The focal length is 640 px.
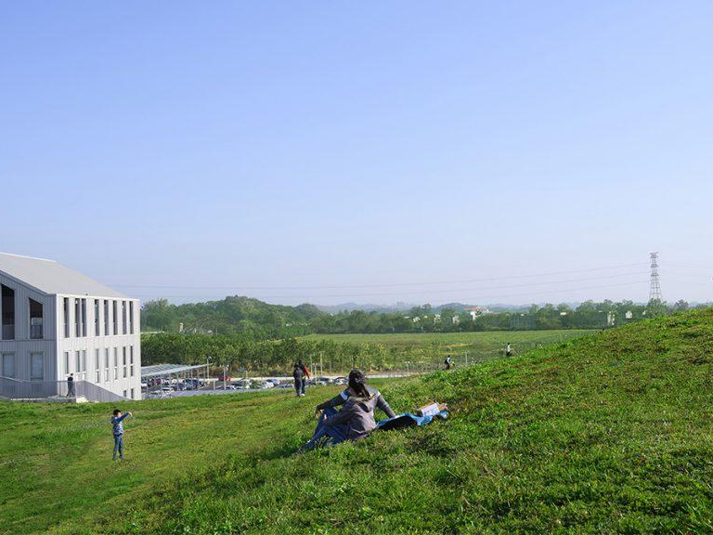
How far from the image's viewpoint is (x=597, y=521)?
5.90 metres

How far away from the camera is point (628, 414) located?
351 inches

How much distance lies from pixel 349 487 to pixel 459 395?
18.1 ft

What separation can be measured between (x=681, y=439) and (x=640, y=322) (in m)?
13.0

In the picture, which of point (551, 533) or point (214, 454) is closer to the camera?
point (551, 533)

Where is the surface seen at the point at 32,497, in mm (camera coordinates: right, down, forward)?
(-6852, 4861, 13807)

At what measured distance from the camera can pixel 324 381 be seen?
180 feet

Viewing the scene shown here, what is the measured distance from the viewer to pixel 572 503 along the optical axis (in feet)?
20.6

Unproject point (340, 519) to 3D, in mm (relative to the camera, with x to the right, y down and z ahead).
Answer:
(-183, 2901, 7383)

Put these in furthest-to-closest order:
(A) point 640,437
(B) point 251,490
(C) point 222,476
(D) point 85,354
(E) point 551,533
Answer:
(D) point 85,354 > (C) point 222,476 > (B) point 251,490 > (A) point 640,437 > (E) point 551,533

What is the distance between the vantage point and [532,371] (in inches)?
562

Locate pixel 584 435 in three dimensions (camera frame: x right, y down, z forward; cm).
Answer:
(296, 218, 822)

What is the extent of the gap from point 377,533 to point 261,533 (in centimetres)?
156

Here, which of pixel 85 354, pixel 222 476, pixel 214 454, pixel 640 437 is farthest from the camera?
pixel 85 354

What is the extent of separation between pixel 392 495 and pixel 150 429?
51.7ft

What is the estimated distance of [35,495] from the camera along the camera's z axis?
45.7 feet

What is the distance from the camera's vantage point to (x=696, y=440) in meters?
7.24

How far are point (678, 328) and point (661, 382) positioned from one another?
250 inches

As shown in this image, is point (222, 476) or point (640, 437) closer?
point (640, 437)

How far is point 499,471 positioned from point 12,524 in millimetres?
9382

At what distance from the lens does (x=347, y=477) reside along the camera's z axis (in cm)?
860

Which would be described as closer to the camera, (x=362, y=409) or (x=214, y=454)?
(x=362, y=409)

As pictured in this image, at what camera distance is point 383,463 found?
892 centimetres
